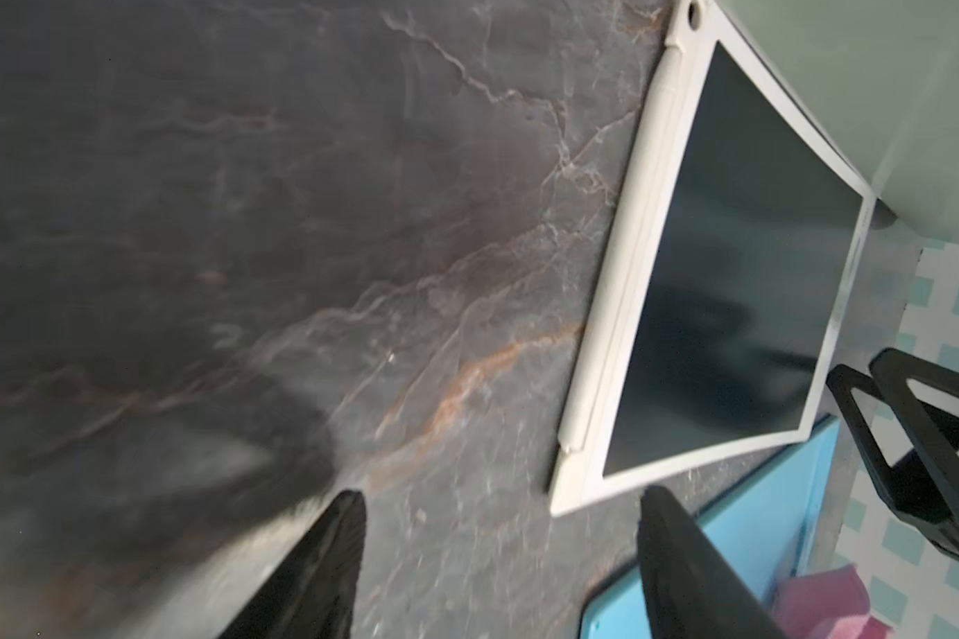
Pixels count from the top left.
**Gripper fingertips to the pink cloth seen at (819, 612), straight line: more than 200 mm?**
Yes

**Should the gripper move down or up in the image to line up with the tablet seen at (745, 205)?**
Up

**Should the gripper translate right or left in the image frame to increase separation from the tablet seen at (745, 205)?**
Left

**would the gripper's fingertips end up beyond the tablet seen at (745, 205) after going 200 mm forward?**
Yes

